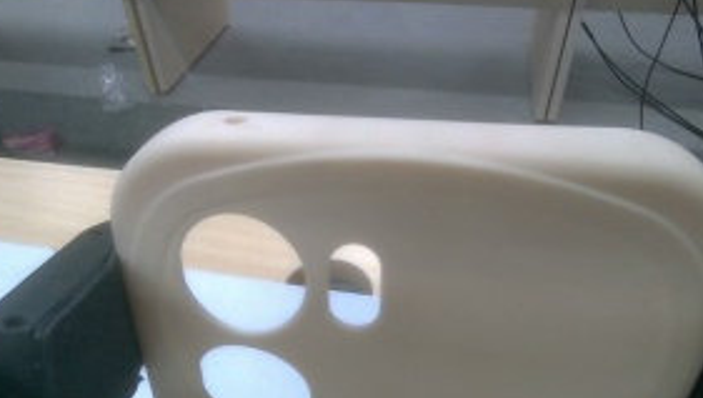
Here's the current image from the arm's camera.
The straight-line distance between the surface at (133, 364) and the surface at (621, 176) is 2.9 in.
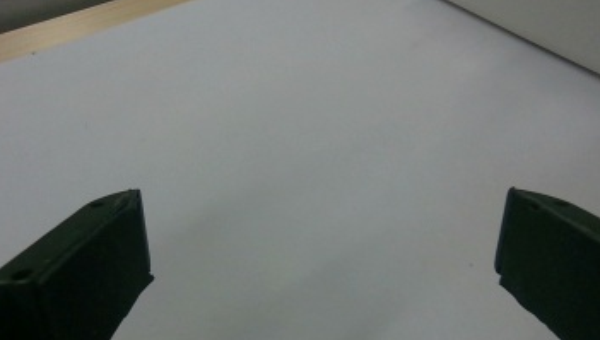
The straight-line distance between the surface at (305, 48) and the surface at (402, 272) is 8.6 in.
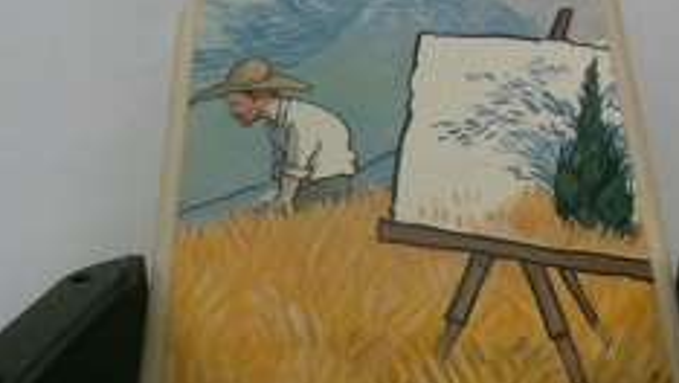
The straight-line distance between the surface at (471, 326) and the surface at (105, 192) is 4.8 in.
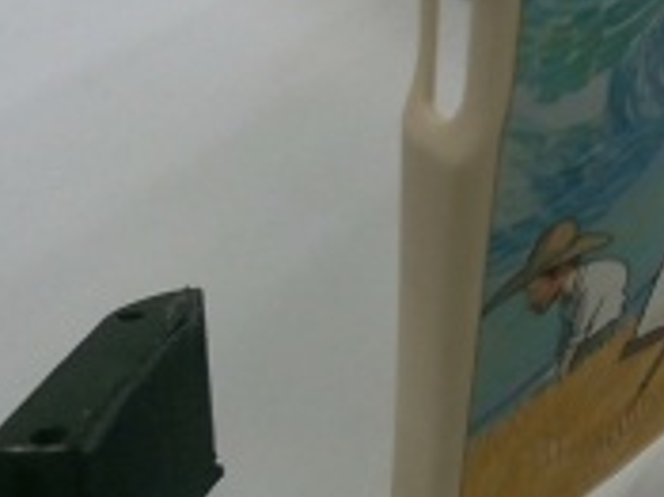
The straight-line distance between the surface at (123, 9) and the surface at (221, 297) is 6.4 in.
